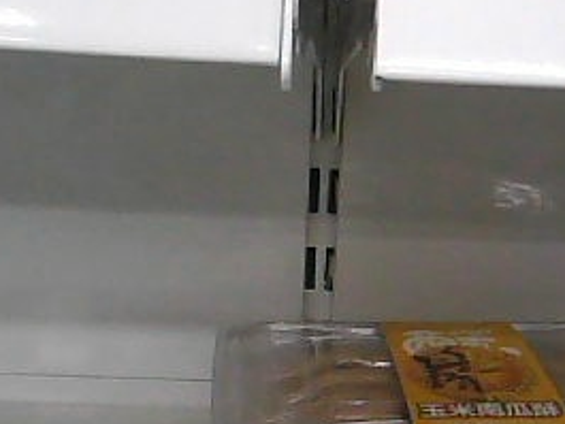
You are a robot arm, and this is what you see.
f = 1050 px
1. What distance is pixel (x=77, y=318) from the camera at? [cm]
66.3 cm
2. Please report the distance between the lens and pixel (x=412, y=111). [cm]
61.3 cm
3. Work out how far pixel (x=9, y=190) is from the camera's viewpoint. [cm]
64.5 cm
4. Compute the norm of the vector from pixel (x=101, y=177) to pixel (x=207, y=86). [cm]
8.4 cm
5. How much distance separates the camera from pixel (x=101, y=177)? [cm]
63.8 cm
